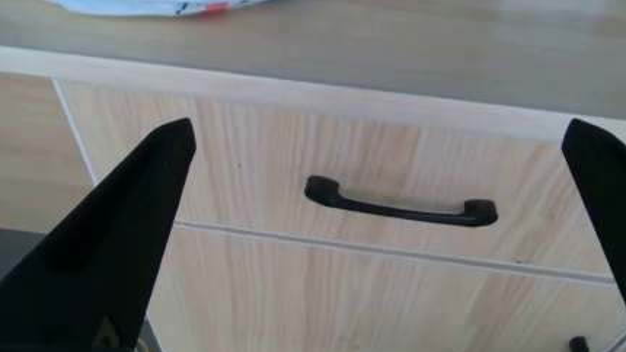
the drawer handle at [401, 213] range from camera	301 mm
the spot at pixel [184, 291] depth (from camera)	440 mm
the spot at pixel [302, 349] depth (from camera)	493 mm
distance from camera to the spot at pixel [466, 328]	415 mm
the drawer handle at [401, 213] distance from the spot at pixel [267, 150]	92 mm
